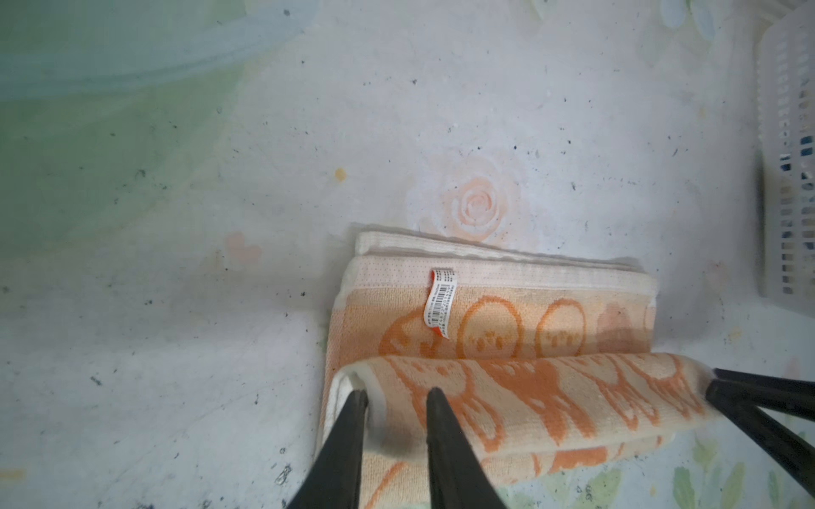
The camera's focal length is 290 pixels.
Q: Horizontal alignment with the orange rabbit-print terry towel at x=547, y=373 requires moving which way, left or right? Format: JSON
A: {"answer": "right"}
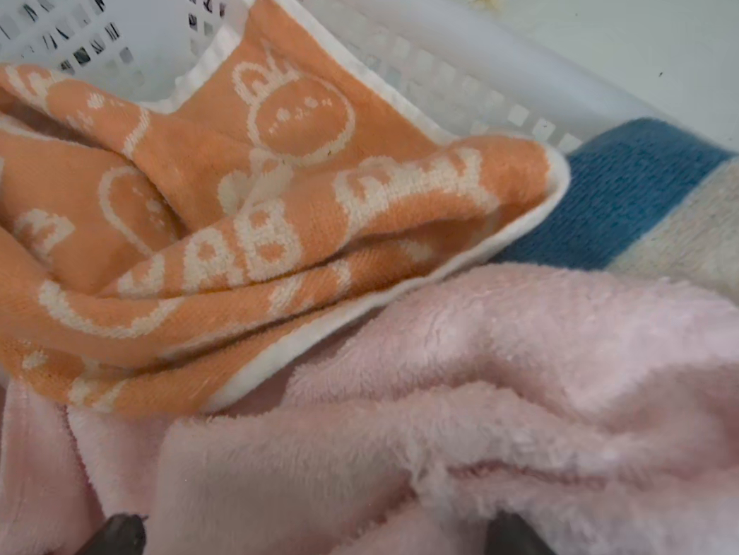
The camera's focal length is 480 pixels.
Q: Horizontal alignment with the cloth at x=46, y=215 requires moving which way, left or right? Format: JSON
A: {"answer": "left"}
